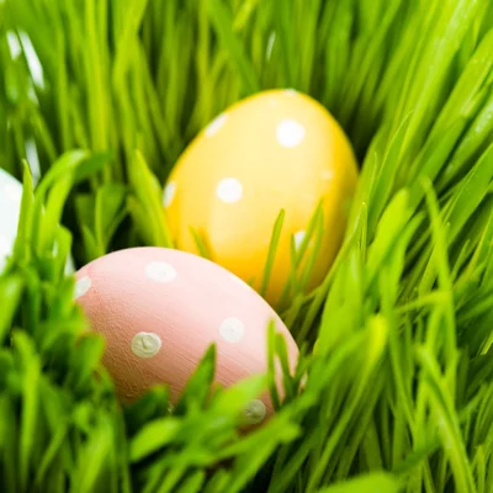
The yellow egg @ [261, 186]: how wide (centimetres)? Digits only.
4.4
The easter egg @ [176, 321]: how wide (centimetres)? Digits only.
3.4
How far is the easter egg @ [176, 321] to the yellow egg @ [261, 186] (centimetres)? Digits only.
5.3
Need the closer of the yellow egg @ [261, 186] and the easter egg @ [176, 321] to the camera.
easter egg
